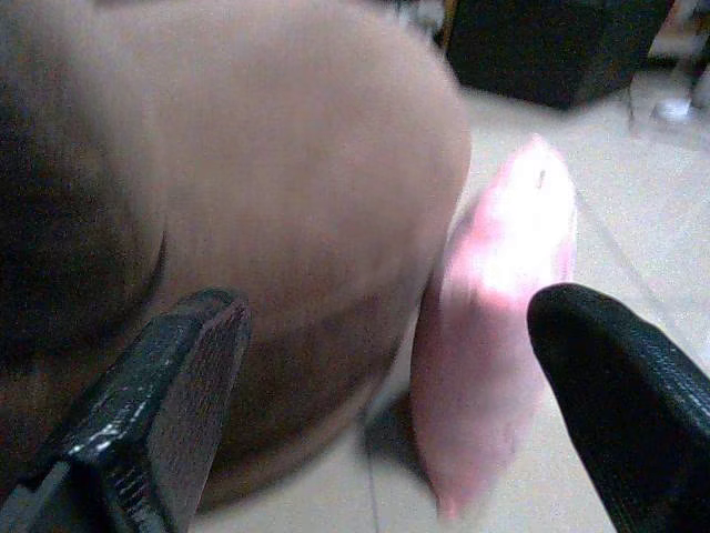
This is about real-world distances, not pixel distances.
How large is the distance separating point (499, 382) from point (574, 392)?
0.308 m

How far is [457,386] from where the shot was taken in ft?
1.323

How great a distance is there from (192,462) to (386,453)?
560mm

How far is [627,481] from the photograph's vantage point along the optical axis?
0.240ft

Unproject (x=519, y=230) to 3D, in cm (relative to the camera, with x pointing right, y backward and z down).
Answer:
(12.9, -36.7, -2.9)

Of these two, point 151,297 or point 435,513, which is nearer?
point 151,297

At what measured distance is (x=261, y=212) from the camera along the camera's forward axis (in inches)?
11.77

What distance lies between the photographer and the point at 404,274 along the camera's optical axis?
1.206 feet

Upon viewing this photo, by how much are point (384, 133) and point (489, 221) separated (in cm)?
11.4

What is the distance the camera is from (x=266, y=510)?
0.525 metres

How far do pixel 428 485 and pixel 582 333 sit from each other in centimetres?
54.5

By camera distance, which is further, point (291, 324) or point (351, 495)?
point (351, 495)

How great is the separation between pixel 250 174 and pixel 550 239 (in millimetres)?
241

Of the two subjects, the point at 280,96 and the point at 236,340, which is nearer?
the point at 236,340

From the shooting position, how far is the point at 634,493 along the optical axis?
72 mm

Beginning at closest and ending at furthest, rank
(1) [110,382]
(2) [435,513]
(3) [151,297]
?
(1) [110,382]
(3) [151,297]
(2) [435,513]

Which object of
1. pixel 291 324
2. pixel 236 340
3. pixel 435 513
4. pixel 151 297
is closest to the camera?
pixel 236 340

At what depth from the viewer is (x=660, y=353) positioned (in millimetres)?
70

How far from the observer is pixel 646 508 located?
69 mm

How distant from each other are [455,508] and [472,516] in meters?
0.027

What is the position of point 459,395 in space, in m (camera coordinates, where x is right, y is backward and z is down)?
(0.090, -0.408, 0.116)

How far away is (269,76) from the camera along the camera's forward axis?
37.4 centimetres

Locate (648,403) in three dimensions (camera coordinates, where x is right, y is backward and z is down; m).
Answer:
(0.042, -0.067, 0.020)
